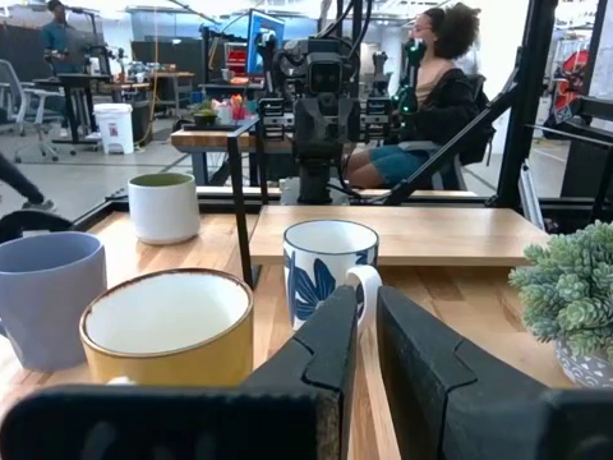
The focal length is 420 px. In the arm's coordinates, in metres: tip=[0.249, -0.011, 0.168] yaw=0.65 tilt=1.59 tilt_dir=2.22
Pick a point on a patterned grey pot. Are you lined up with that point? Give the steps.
Patterned grey pot: pixel (591, 372)
Spot straight below the gripper: below the image
Error right in the image ≈ 0.197 m
Error up in the image ≈ 0.175 m
Image right, in the arm's axes = (cos(yaw), sin(yaw)) = (cos(0.65), sin(0.65)) = (0.796, 0.605)
Image up, in the arm's axes = (-sin(yaw), cos(yaw)) = (-0.605, 0.796)
Move = error right × image right + error up × image up = 0.197 × (0.796, 0.605) + 0.175 × (-0.605, 0.796) = (0.051, 0.258) m
Goal = tip + move = (0.249, -0.011) + (0.051, 0.258) = (0.300, 0.247) m
Length of the move = √(0.051² + 0.258²) = 0.263 m
Lined up (within 0.02 m)? 0.263 ≥ 0.02, so no
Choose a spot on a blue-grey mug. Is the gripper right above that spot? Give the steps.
Blue-grey mug: pixel (41, 274)
Spot straight below the gripper: below the image
Error right in the image ≈ -0.234 m
Error up in the image ≈ 0.192 m
Image right, in the arm's axes = (cos(yaw), sin(yaw)) = (cos(0.65), sin(0.65)) = (0.796, 0.605)
Image up, in the arm's axes = (-sin(yaw), cos(yaw)) = (-0.605, 0.796)
Move = error right × image right + error up × image up = -0.234 × (0.796, 0.605) + 0.192 × (-0.605, 0.796) = (-0.302, 0.011) m
Goal = tip + move = (0.249, -0.011) + (-0.302, 0.011) = (-0.053, 0.000) m
Length of the move = √((-0.302)² + 0.011²) = 0.302 m
Lined up (within 0.02 m)? 0.302 ≥ 0.02, so no
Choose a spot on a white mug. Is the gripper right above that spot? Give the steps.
White mug: pixel (339, 237)
Spot straight below the gripper: below the image
Error right in the image ≈ -0.003 m
Error up in the image ≈ 0.286 m
Image right, in the arm's axes = (cos(yaw), sin(yaw)) = (cos(0.65), sin(0.65)) = (0.796, 0.605)
Image up, in the arm's axes = (-sin(yaw), cos(yaw)) = (-0.605, 0.796)
Move = error right × image right + error up × image up = -0.003 × (0.796, 0.605) + 0.286 × (-0.605, 0.796) = (-0.175, 0.226) m
Goal = tip + move = (0.249, -0.011) + (-0.175, 0.226) = (0.074, 0.215) m
Length of the move = √((-0.175)² + 0.226²) = 0.286 m
Lined up (within 0.02 m)? 0.286 ≥ 0.02, so no
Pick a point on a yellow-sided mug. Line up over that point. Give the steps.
Yellow-sided mug: pixel (166, 326)
Spot straight below the gripper: below the image
Error right in the image ≈ -0.110 m
Error up in the image ≈ 0.121 m
Image right, in the arm's axes = (cos(yaw), sin(yaw)) = (cos(0.65), sin(0.65)) = (0.796, 0.605)
Image up, in the arm's axes = (-sin(yaw), cos(yaw)) = (-0.605, 0.796)
Move = error right × image right + error up × image up = -0.110 × (0.796, 0.605) + 0.121 × (-0.605, 0.796) = (-0.161, 0.030) m
Goal = tip + move = (0.249, -0.011) + (-0.161, 0.030) = (0.088, 0.019) m
Length of the move = √((-0.161)² + 0.030²) = 0.164 m
Lined up before moving (within 0.02 m)? 0.164 ≥ 0.02, so no
